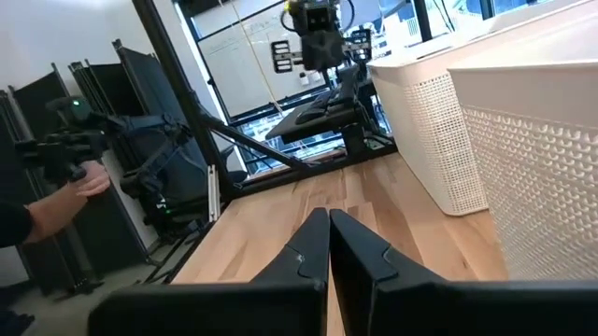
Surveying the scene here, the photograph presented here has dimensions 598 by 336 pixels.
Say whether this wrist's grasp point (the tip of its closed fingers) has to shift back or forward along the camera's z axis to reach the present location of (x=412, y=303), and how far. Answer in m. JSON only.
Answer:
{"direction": "back", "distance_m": 0.066}

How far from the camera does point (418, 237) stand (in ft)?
1.334

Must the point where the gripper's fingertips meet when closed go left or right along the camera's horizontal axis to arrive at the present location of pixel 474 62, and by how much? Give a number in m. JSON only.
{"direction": "right", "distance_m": 0.160}

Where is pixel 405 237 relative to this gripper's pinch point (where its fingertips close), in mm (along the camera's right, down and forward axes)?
(131, 75, 307)

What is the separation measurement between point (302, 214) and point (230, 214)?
0.229 m

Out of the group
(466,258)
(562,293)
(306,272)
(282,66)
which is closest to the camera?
(562,293)

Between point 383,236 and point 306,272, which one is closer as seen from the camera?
point 306,272

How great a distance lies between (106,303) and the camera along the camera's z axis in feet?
0.119

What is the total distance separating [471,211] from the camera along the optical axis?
407 millimetres

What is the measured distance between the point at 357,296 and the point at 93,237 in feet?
11.903

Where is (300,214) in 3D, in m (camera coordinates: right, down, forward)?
(-0.005, 0.090, 0.612)

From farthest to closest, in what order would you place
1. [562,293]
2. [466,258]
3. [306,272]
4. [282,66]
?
1. [282,66]
2. [466,258]
3. [306,272]
4. [562,293]

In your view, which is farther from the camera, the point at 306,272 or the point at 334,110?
the point at 334,110

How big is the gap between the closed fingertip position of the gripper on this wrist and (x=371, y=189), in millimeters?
508

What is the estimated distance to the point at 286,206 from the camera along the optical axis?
2.209ft

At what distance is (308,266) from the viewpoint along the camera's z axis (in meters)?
0.065

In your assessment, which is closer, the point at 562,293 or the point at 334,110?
the point at 562,293

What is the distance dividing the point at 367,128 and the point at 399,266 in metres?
0.741

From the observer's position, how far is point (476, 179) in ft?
1.269

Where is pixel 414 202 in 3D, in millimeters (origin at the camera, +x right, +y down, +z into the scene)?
(182, 53, 496)

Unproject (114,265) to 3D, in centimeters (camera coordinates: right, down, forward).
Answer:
(-191.4, 97.8, 306.2)

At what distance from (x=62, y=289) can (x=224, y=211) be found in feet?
10.859

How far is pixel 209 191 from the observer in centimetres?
79.1

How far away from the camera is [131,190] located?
2.816ft

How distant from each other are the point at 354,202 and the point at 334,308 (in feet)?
0.871

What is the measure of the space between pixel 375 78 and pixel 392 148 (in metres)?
0.248

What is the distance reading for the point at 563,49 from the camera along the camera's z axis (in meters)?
0.281
